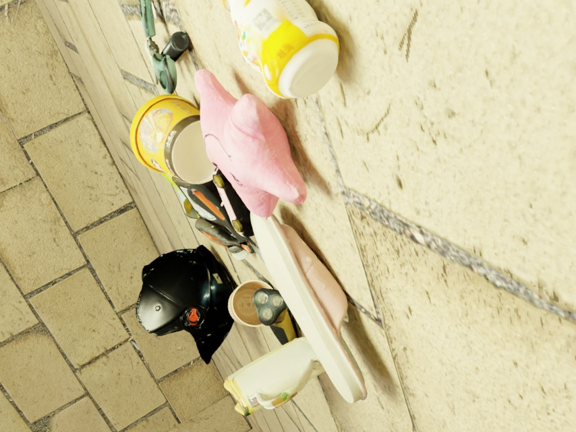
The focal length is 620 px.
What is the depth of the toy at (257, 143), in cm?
67.5
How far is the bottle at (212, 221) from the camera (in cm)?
103.4
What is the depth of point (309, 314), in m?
0.745
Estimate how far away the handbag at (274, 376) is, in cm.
97.0
